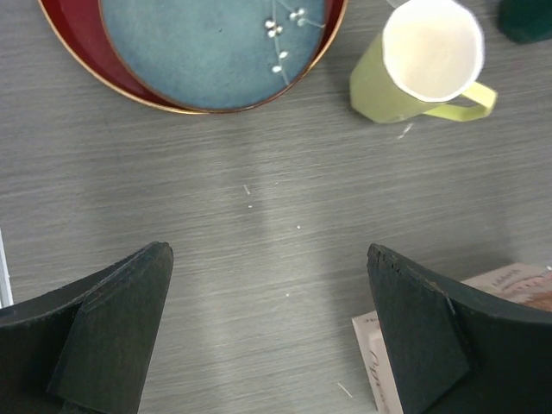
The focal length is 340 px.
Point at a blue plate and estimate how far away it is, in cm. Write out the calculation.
Location: (211, 55)
Opposite edges: (118, 56), (315, 56)
Span in the image = 315 - 118 = 197 px
Real span ~ 18.3 cm
Distance from the camera = focal length * real span / span in the image = 340 * 18.3 / 197 = 31.6 cm
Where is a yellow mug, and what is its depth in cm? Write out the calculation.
Location: (423, 62)
Opposite edges: (358, 62), (483, 59)
Span in the image = sqrt((483 - 358)**2 + (62 - 59)**2) = 125 px
Real span ~ 9.7 cm
Distance from the camera = focal length * real span / span in the image = 340 * 9.7 / 125 = 26.4 cm
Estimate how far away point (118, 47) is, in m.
0.307
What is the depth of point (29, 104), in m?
0.328
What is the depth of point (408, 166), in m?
0.375
